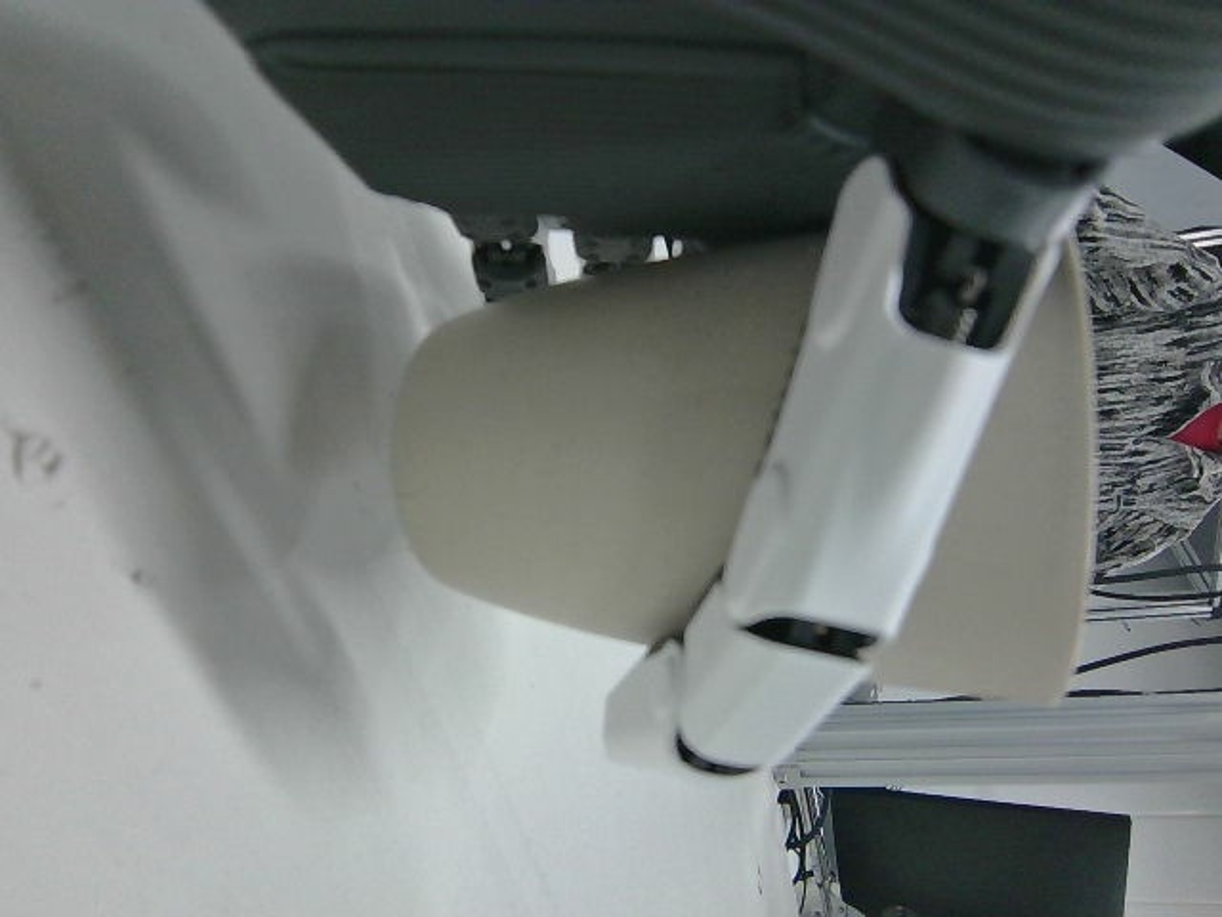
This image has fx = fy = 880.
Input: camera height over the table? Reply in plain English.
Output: The camera is at 0.100 m.
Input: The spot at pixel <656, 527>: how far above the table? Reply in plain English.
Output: It's 0.074 m up.
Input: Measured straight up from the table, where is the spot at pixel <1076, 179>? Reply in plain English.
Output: It's 0.117 m up.
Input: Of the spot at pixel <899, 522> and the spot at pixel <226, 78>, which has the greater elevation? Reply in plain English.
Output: The spot at pixel <899, 522> is higher.
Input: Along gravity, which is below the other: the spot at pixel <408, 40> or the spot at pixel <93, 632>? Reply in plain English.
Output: The spot at pixel <93, 632> is lower.
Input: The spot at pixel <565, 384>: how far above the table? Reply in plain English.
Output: It's 0.062 m up.
